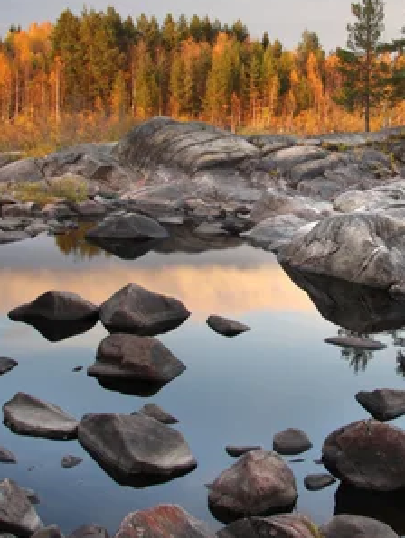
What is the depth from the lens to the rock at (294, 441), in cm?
791.4
